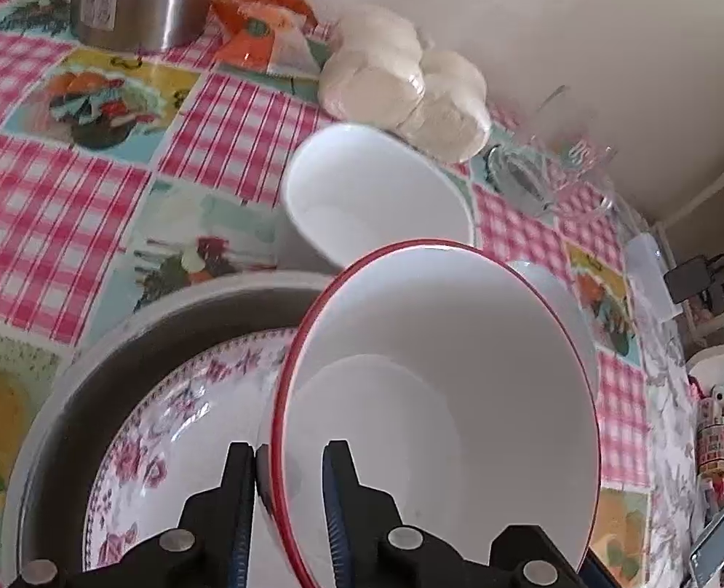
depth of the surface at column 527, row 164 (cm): 39.4
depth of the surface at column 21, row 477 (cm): 10.6
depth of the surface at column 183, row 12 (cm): 29.3
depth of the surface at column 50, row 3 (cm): 28.7
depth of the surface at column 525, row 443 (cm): 14.6
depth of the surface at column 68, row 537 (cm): 10.6
